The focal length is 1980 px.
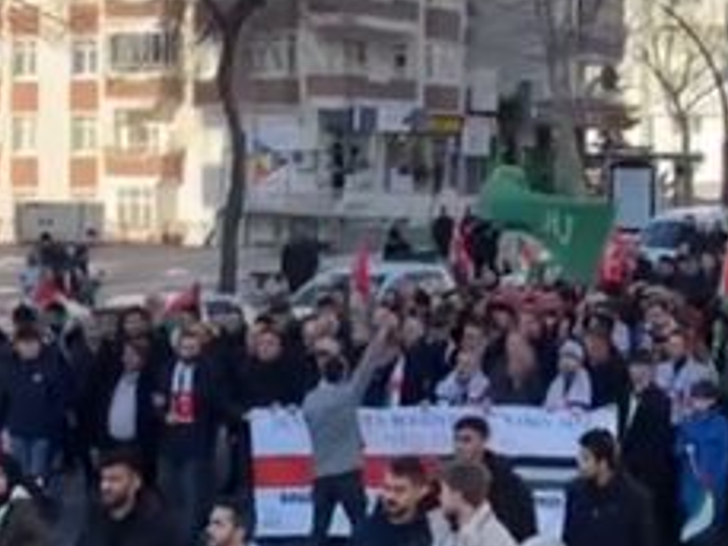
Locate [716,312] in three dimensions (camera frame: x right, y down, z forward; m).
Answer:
(3.67, 0.42, 20.39)

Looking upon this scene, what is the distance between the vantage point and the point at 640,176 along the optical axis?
162 feet

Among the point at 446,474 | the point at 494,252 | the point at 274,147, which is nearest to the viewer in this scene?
the point at 446,474

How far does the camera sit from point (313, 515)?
42.8 feet

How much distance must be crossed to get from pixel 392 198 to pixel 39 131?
12953 mm

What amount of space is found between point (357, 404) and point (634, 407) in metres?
1.83

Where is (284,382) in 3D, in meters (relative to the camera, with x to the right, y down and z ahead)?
(-0.58, 0.80, 14.64)

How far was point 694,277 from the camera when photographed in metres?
24.0

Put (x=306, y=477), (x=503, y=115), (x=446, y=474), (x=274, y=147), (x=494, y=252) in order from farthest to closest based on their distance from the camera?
(x=503, y=115) → (x=274, y=147) → (x=494, y=252) → (x=306, y=477) → (x=446, y=474)

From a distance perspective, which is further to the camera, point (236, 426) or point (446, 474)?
point (236, 426)

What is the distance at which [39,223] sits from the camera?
5553cm

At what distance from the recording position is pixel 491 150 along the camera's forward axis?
70.0 metres

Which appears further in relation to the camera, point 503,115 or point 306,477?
point 503,115

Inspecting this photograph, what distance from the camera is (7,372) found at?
597 inches

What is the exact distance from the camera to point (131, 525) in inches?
326

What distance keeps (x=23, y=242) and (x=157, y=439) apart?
4504cm

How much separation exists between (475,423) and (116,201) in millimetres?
55249

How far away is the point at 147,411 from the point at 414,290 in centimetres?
406

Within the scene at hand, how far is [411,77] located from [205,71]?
7.32 meters

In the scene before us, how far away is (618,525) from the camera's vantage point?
8904mm

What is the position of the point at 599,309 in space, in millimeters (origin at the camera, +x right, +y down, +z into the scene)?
(1844, 288, 15437)

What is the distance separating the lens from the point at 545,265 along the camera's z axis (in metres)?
23.5

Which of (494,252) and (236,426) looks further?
(494,252)
